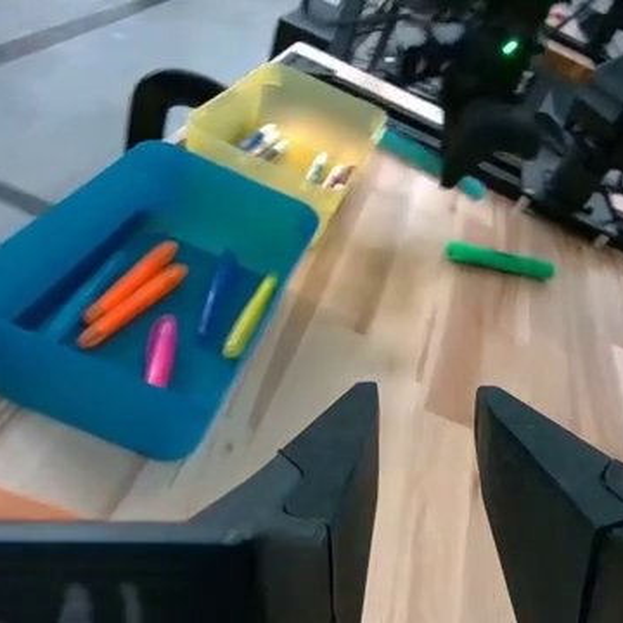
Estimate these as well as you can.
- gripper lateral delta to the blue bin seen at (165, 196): 0.165 m left.
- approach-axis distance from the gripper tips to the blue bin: 0.297 m.
